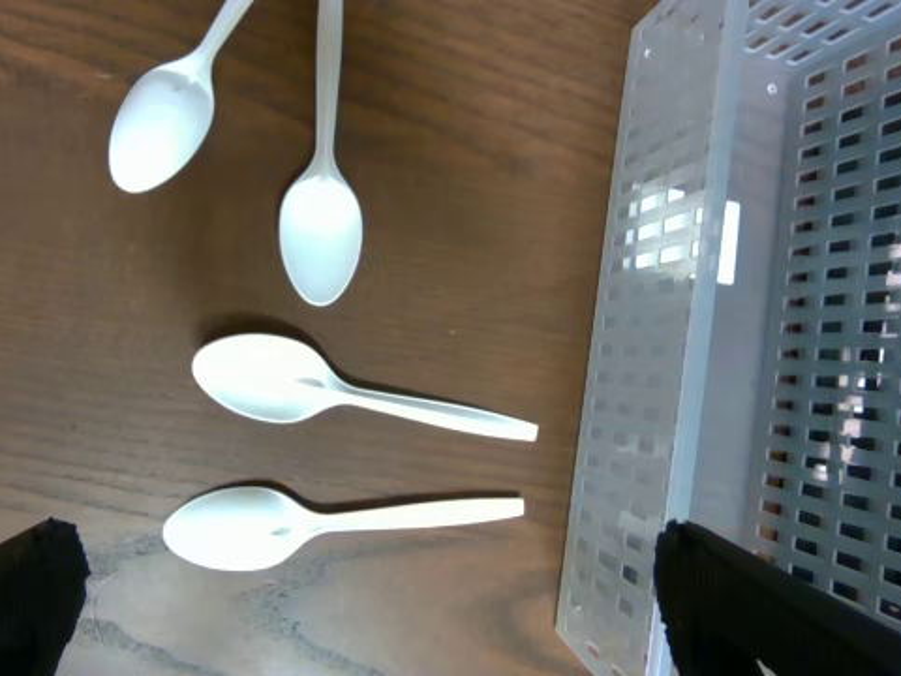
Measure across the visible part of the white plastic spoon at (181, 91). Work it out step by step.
True span ≈ 3.1 cm
Endpoints: (147, 74), (212, 107)
Span in the image = sqrt((212 - 147)^2 + (107 - 74)^2) = 73 px
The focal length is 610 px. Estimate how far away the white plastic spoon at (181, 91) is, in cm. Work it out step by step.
Distance = focal length * true span / span in the image = 610 * 3.1 / 73 = 25.9 cm
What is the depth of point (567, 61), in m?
0.309
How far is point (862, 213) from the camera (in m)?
0.291
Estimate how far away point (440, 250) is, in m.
0.294
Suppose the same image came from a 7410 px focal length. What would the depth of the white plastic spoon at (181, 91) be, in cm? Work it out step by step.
Distance = focal length * true span / span in the image = 7410 * 3.1 / 73 = 314.7 cm
